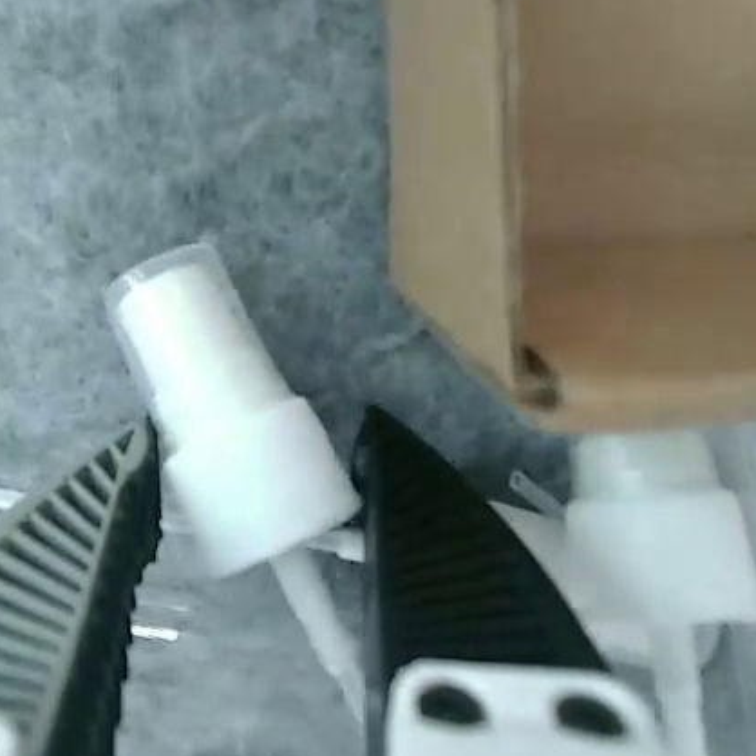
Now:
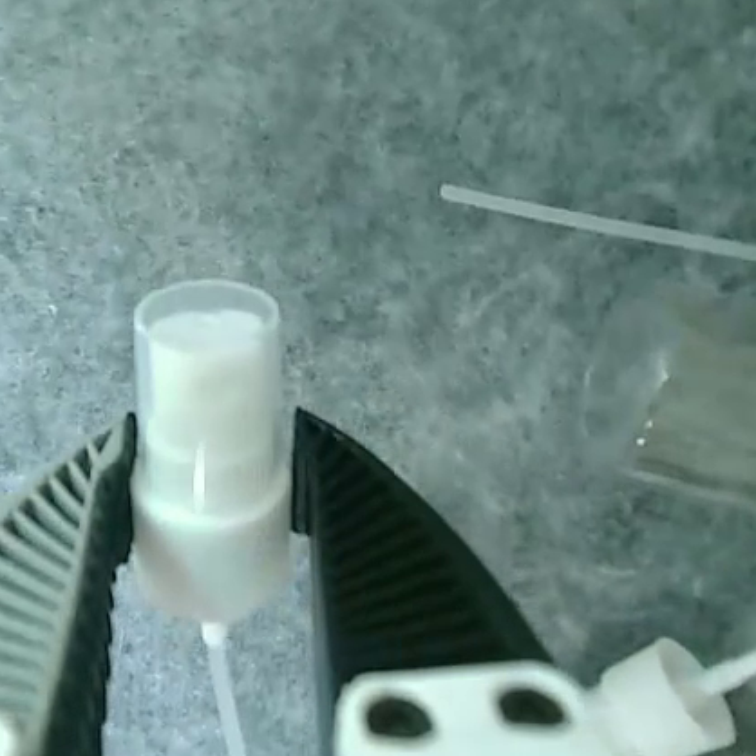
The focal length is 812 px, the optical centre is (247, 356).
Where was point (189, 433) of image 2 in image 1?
moved
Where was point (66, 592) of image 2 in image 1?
on the gripper
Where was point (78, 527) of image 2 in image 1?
on the gripper
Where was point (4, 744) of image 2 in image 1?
on the gripper
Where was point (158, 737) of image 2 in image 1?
out of view
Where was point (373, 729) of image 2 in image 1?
on the gripper
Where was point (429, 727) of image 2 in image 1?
on the gripper
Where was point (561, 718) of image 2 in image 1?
on the gripper
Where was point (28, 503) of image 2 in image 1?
on the gripper
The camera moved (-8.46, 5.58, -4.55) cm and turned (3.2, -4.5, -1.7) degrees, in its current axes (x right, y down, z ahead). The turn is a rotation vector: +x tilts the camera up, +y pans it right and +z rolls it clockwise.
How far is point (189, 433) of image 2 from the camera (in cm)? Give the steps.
Same point in image 1: it moved, so can't triangulate
Depth by eye: about 11.5 cm
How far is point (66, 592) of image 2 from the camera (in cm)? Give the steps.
Same point in image 1: it moves with the camera, so can't triangulate
Depth by eye: about 9.4 cm
